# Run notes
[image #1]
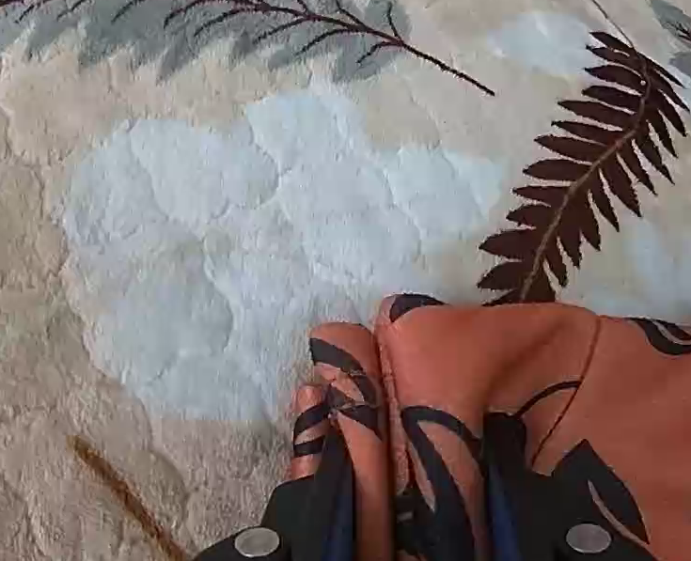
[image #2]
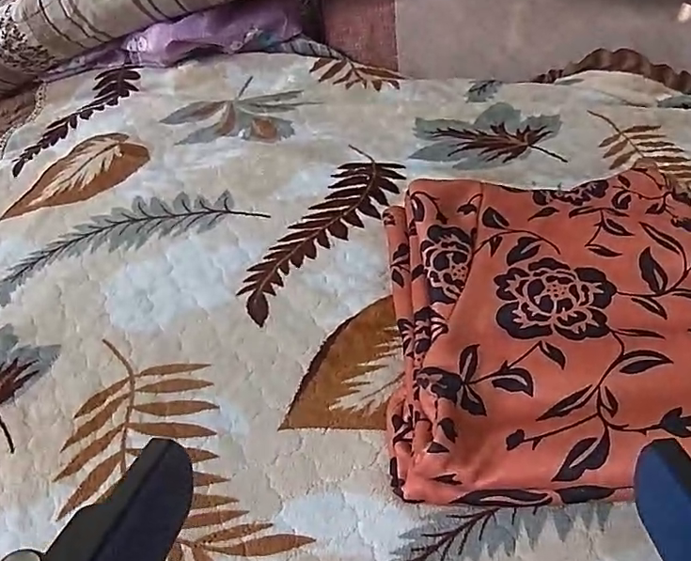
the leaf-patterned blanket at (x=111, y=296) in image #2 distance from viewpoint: 40.8 cm.
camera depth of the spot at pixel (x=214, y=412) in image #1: 11.9 cm.
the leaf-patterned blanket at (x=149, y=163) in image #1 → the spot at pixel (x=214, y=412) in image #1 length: 6.4 cm.
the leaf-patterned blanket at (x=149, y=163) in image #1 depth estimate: 13.8 cm.
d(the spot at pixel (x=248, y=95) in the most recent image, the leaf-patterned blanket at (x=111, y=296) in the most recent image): 30.5 cm.
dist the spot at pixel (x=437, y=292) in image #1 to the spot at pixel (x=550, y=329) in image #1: 4.0 cm.
